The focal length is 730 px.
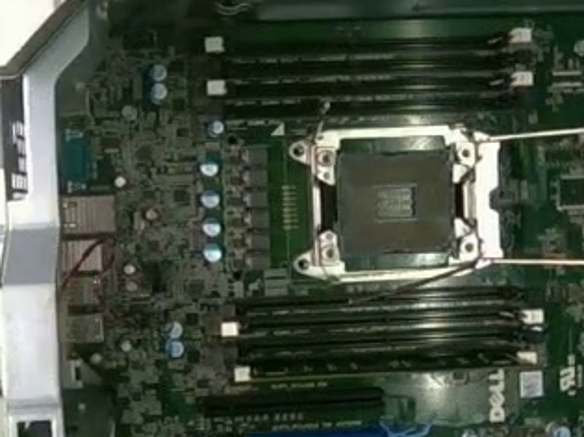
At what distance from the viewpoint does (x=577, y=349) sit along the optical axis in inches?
15.46

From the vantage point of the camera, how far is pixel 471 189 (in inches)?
14.68

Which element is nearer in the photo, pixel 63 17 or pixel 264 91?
pixel 63 17

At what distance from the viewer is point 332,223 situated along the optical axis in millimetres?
366

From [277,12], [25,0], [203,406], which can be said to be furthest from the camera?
[203,406]

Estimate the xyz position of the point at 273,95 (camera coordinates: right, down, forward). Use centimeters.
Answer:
(-1.0, -6.0, 35.9)

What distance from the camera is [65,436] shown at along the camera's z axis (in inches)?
8.05

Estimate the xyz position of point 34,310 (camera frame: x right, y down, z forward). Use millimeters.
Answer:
(-73, 26, 198)

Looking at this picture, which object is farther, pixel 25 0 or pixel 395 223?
pixel 395 223

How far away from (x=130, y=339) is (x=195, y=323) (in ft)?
0.11

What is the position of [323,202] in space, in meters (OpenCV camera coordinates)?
(0.014, -0.008, 0.366)

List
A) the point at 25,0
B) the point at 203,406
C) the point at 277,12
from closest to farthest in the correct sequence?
the point at 25,0 → the point at 277,12 → the point at 203,406

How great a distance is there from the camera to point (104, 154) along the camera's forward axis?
1.136 feet

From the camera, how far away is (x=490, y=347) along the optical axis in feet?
1.25

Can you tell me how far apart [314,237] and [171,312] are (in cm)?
7.9

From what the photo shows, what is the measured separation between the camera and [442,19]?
0.37m

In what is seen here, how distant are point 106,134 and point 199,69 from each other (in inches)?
2.15

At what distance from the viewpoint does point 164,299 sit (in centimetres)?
35.2

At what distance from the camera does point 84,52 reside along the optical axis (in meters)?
0.22

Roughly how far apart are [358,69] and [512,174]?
94mm

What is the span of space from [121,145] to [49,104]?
135 millimetres

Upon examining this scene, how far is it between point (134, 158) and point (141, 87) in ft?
0.11
